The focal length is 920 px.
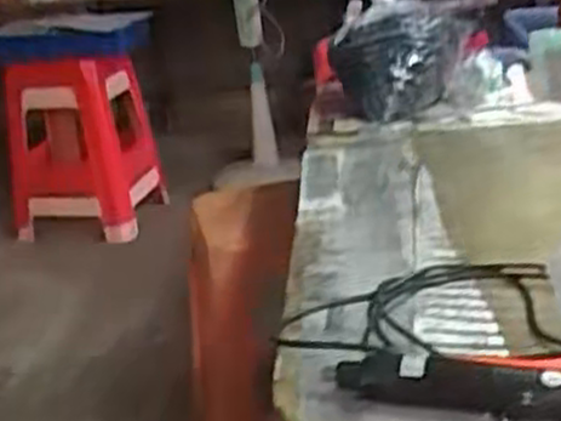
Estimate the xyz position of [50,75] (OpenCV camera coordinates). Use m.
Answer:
(-0.619, -0.363, 2.550)

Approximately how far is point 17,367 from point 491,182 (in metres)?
1.379

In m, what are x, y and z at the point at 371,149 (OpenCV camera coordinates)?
(0.115, -0.077, 1.162)

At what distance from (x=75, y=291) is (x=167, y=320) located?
15.61 inches

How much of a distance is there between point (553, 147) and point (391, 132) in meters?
0.220

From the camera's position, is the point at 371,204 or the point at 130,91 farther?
the point at 130,91

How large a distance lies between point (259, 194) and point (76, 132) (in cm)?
125.2

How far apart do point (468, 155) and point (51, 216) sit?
6.054 ft

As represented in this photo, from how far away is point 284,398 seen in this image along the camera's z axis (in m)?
0.628

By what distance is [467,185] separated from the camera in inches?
39.80

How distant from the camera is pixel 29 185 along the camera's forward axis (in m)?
2.717

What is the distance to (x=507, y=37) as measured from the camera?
1.290m

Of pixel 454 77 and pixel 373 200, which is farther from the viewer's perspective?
pixel 454 77

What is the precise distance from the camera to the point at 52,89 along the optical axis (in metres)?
2.562

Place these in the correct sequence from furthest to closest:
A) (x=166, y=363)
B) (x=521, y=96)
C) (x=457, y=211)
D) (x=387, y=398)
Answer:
(x=166, y=363) → (x=521, y=96) → (x=457, y=211) → (x=387, y=398)

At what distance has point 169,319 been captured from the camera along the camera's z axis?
6.832ft

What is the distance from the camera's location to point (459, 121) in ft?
4.093

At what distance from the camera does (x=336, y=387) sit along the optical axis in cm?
62.2

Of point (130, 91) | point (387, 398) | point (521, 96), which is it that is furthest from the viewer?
point (130, 91)

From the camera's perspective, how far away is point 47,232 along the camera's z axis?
2749 mm

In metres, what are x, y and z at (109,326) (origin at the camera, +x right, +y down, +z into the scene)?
(-0.384, 0.262, 2.115)

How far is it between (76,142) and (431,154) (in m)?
1.766

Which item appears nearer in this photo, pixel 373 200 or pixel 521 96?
pixel 373 200
